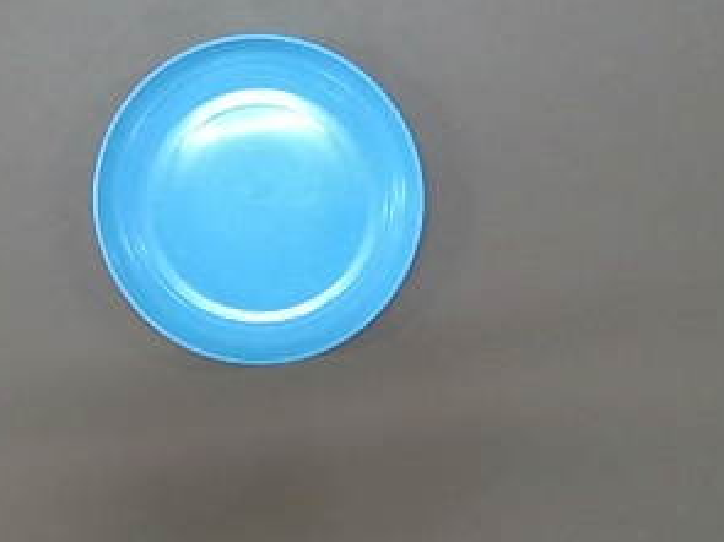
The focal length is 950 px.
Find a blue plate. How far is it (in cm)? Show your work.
Position in the image: (258, 190)
Edge pixels: (94, 199), (423, 199)
Size in pixels = 423 - 94 = 329 px
True size ~ 19.7 cm
Depth = focal length * true size / size in pixels = 950 * 19.7 / 329 = 56.9 cm
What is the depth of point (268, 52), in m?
0.566
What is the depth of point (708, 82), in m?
0.576
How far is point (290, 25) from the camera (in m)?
0.579
